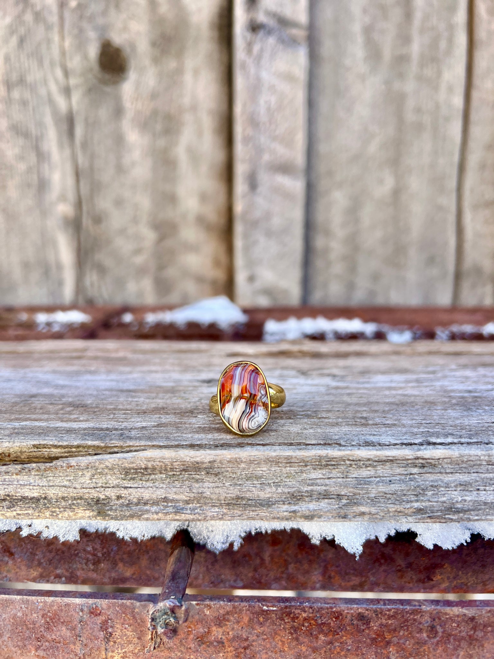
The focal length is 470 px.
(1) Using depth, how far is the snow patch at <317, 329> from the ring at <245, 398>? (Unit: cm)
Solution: That's roughly 9.8 centimetres.
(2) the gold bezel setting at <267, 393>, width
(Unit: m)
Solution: About 0.016 metres.
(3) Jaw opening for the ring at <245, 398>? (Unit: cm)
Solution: The ring at <245, 398>: about 2.1 centimetres.
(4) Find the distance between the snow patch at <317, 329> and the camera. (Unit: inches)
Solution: Somewhere near 8.7 inches.
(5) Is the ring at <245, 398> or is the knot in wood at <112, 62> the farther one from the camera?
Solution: I'd go with the knot in wood.
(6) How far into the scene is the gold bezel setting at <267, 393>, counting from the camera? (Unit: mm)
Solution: About 137 millimetres.
